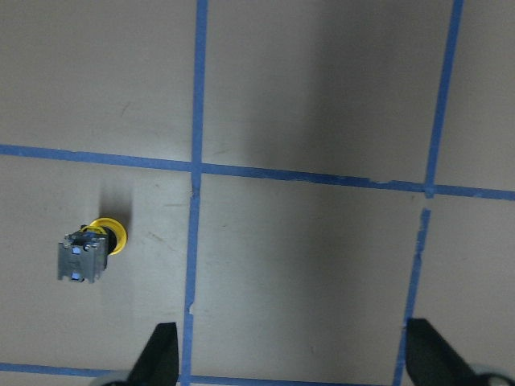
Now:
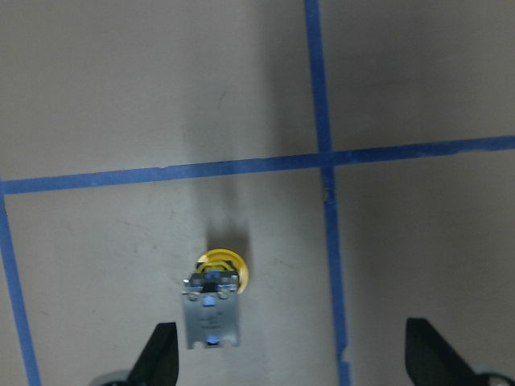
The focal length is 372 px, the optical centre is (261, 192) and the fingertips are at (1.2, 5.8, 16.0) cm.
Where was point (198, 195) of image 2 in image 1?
[98, 176]
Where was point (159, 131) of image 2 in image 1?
[75, 124]
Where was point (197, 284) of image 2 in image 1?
[73, 238]
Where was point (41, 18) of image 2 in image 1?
out of view
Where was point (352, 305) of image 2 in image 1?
[202, 275]
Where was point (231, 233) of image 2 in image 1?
[118, 208]
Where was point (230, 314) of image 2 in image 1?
[89, 262]
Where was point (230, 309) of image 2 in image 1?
[90, 258]
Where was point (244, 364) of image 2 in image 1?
[115, 302]
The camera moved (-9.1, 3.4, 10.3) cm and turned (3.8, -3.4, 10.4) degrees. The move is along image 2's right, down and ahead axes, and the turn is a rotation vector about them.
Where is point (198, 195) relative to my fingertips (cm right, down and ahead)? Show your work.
In image 1: (98, 176)
Lens distortion: small
Corrected for the turn = (98, 176) rotated by (-3.8, 3.4, -10.4) degrees = (125, 228)
Parallax in x = 125 - 198 = -73 px
Pixels from centre = 125 - 261 = -136 px
Depth = (focal length * move right - pixels from centre * move ahead) / parallax = (372 * (-9.1) - (-136) * 10.3) / (-73) = (-3385.2 - (-1400.8)) / (-73) = -1984.4 / (-73) = 27.2 cm
Right of the camera = (x - centre x) * depth / focal length = (198 - 261) * 27.2 / 372 = -4.6 cm
Down from the camera = (y - centre y) * depth / focal length = (195 - 192) * 27.2 / 372 = 0.2 cm
From the fingertips = (right, down, depth) - fingertips = (-4.6, 0.2, 27.2) - (1.2, 5.8, 16.0) = (-5.8, -5.6, 11.2) cm
Between the fingers? no
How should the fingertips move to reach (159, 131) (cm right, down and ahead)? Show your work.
In image 1: (75, 124)
Lens distortion: small
Corrected for the turn = (75, 124) rotated by (-3.8, 3.4, -10.4) degrees = (96, 182)
Parallax in x = 96 - 159 = -63 px
Pixels from centre = 96 - 261 = -165 px
Depth = (focal length * move right - pixels from centre * move ahead) / parallax = (372 * (-9.1) - (-165) * 10.3) / (-63) = (-3385.2 - (-1699.5)) / (-63) = -1685.7 / (-63) = 26.8 cm
Right of the camera = (x - centre x) * depth / focal length = (159 - 261) * 26.8 / 372 = -7.3 cm
Down from the camera = (y - centre y) * depth / focal length = (131 - 192) * 26.8 / 372 = -4.4 cm
From the fingertips = (right, down, depth) - fingertips = (-7.3, -4.4, 26.8) - (1.2, 5.8, 16.0) = (-8.5, -10.2, 10.8) cm
Between the fingers? no
